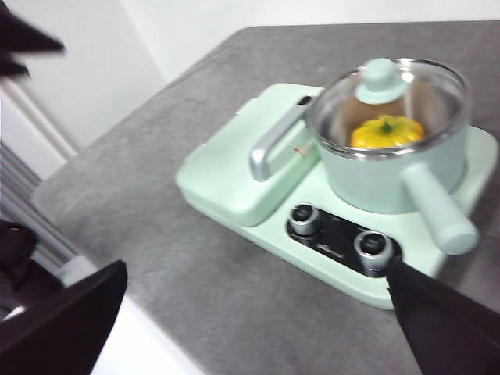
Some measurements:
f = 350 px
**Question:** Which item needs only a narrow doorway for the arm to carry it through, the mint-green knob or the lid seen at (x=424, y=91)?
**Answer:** the mint-green knob

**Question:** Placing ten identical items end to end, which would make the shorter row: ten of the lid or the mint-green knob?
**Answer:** the mint-green knob

